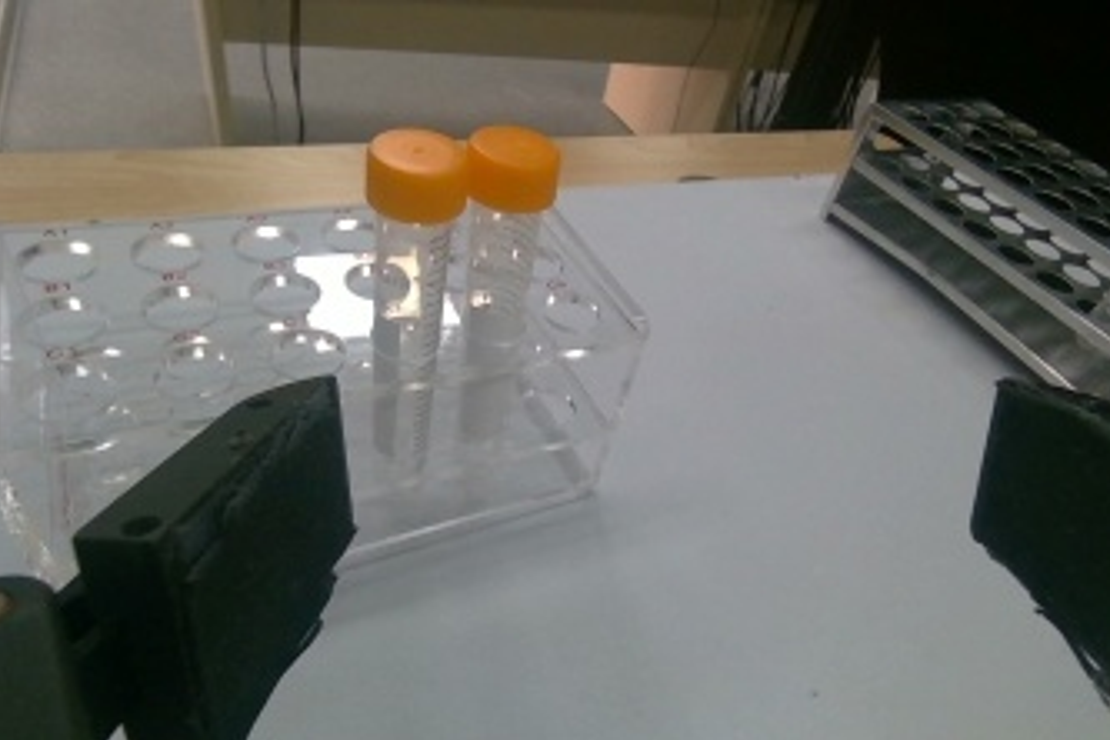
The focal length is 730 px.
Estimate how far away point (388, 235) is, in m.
0.151
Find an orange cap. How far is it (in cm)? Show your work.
Pixel: (418, 181)
Edge pixels: (368, 176), (465, 176)
Size in pixels = 465 - 368 = 97 px
Real size ≈ 1.9 cm
Depth = focal length · real size / size in pixels = 730 · 1.9 / 97 = 14.3 cm
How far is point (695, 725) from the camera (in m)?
0.199
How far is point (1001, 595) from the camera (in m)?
0.256
